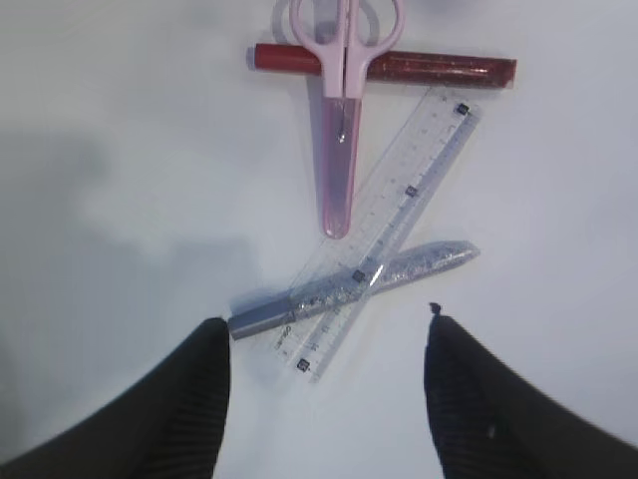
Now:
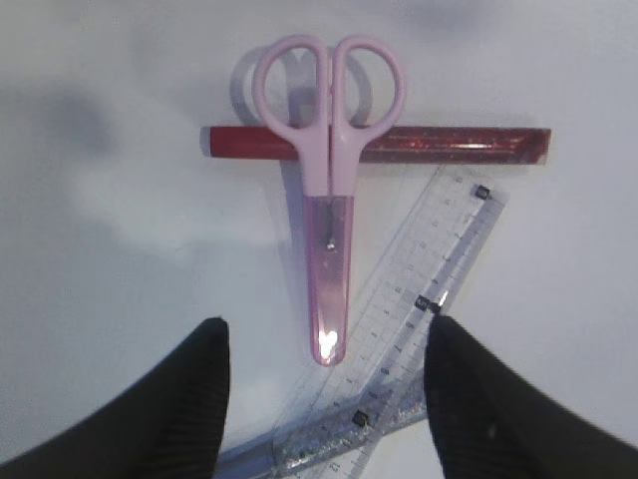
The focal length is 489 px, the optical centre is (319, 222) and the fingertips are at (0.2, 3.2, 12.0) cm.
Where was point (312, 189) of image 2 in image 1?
[329, 91]
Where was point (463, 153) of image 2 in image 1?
[447, 73]
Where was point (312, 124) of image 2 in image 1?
[332, 41]
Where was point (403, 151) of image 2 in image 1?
[401, 69]
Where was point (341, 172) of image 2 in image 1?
[352, 79]
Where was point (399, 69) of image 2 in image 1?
[399, 1]
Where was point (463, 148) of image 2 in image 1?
[447, 70]
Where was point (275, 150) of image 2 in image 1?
[303, 64]
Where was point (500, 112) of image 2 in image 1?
[477, 45]
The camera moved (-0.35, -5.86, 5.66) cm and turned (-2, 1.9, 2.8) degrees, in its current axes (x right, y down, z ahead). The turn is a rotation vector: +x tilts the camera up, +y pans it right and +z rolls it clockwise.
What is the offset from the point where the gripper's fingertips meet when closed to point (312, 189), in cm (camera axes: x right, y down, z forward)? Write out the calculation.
Match in image 1: (329, 91)
Lens distortion: small
Corrected for the turn = (329, 91) rotated by (2, -1.9, -2.8) degrees = (306, 73)
Disparity in y = 73 - 189 = -116 px
Pixels from centre = 73 - 222 = -149 px
Depth = (focal length · move down - pixels from centre · move ahead) / disparity = (489 · (-5.86) - (-149) · 5.66) / (-116) = (-2865.54 - (-843.34)) / (-116) = -2022.2 / (-116) = 17.4 cm
Right of the camera = (x - centre x) · depth / focal length = (312 - 319) · 17.4 / 489 = -0.2 cm
Down from the camera = (y - centre y) · depth / focal length = (189 - 222) · 17.4 / 489 = -1.2 cm
Offset = (right, down, depth) - fingertips = (-0.2, -1.2, 17.4) - (0.2, 3.2, 12.0) = (-0.4, -4.4, 5.4) cm
Is that point where the fingertips would close? no
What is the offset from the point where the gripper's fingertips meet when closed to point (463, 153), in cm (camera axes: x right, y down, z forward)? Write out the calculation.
Match in image 1: (447, 73)
Lens distortion: small
Corrected for the turn = (447, 73) rotated by (2, -1.9, -2.8) degrees = (423, 50)
Disparity in y = 50 - 153 = -103 px
Pixels from centre = 50 - 222 = -172 px
Depth = (focal length · move down - pixels from centre · move ahead) / disparity = (489 · (-5.86) - (-172) · 5.66) / (-103) = (-2865.54 - (-973.52)) / (-103) = -1892.02 / (-103) = 18.4 cm
Right of the camera = (x - centre x) · depth / focal length = (463 - 319) · 18.4 / 489 = 5.4 cm
Down from the camera = (y - centre y) · depth / focal length = (153 - 222) · 18.4 / 489 = -2.6 cm
Offset = (right, down, depth) - fingertips = (5.4, -2.6, 18.4) - (0.2, 3.2, 12.0) = (5.2, -5.8, 6.4) cm
Is that point where the fingertips would close? no
